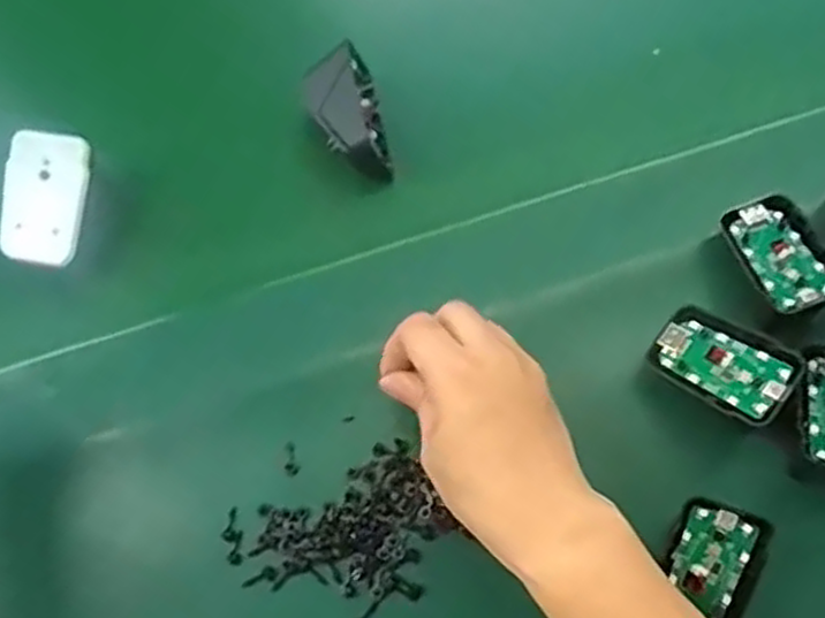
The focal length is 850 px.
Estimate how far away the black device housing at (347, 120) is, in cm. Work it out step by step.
Edge pixels: (319, 61), (391, 182)
Real span ~ 7.9 cm
Apparent span = sqrt((391 - 319)**2 + (182 - 61)**2) = 141 px
Depth = focal length * real span / apparent span = 850 * 7.9 / 141 = 47.6 cm
